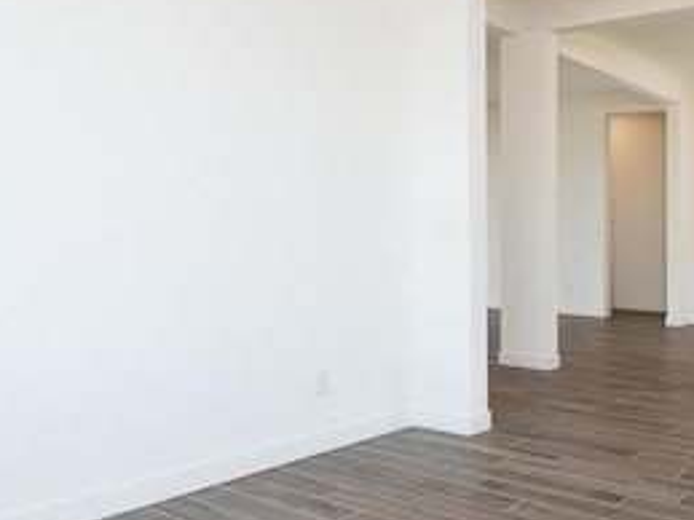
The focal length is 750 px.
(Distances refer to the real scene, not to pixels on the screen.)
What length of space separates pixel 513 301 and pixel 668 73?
141 inches

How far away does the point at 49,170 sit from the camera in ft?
9.42

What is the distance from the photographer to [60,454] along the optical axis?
2.95 metres

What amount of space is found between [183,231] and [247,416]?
85 cm

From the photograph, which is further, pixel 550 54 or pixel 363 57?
pixel 550 54

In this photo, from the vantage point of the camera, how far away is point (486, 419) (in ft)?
12.9

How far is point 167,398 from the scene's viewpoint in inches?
126

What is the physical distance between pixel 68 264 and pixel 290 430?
124 cm

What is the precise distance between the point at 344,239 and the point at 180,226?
0.86m

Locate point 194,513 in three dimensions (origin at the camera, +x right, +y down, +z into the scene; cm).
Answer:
(-53, 94, 304)

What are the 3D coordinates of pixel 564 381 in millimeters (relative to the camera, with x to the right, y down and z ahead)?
(1544, 865, 5111)

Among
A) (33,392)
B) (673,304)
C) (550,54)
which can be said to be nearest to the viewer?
(33,392)

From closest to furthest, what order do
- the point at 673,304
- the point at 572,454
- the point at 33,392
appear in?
the point at 33,392
the point at 572,454
the point at 673,304

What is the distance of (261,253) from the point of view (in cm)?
346

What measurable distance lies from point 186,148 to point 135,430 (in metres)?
1.10

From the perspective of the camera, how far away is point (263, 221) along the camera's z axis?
3.46 meters

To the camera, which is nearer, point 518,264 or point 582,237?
point 518,264

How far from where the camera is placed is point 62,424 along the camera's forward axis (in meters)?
2.95

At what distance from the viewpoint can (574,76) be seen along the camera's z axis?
726 centimetres

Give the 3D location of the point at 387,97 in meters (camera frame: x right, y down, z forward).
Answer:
(0.23, -0.85, 3.94)

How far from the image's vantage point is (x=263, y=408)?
3498 mm

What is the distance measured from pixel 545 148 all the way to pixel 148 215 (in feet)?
10.8

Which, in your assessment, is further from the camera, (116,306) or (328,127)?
(328,127)
